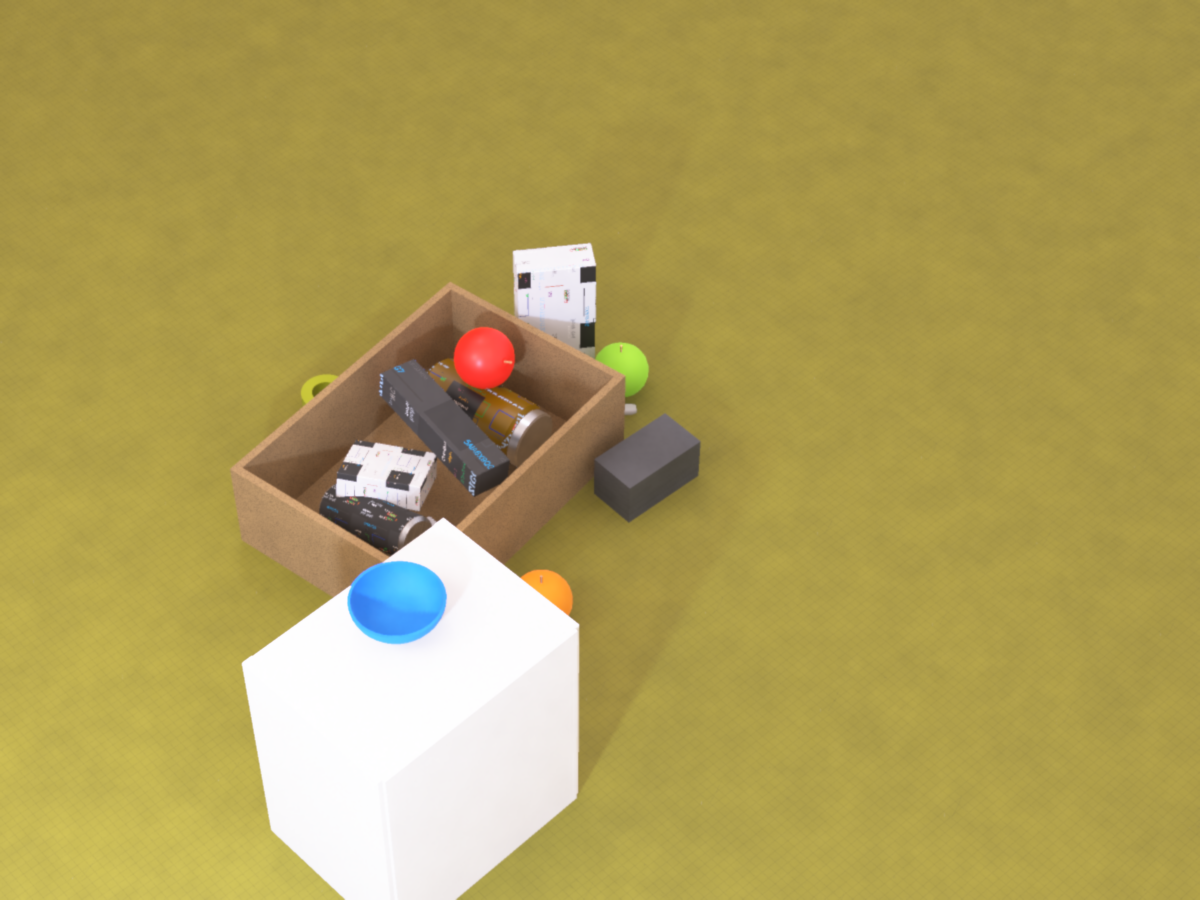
Query: The can at (373, 520) vs the bowl at (397, 602): how much deeper into the scene is the first, in cm? Leave out the unit.
Result: 32
Query: How long would a straight line from the block at (646, 467) to the can at (373, 520) be, in cm? Leave out the unit.
Result: 32
Query: Guess how far the block at (646, 467) is from the lens. Measure in cm. Leave out the unit.
Result: 253
Query: Based on this photo, what's the distance between the bowl at (397, 602) and the spot at pixel (557, 149), in cm? Leave out the unit.
Result: 106
Query: How far into the scene is the box at (444, 427), counting from the camera, in cm? Leave out the unit.
Result: 247
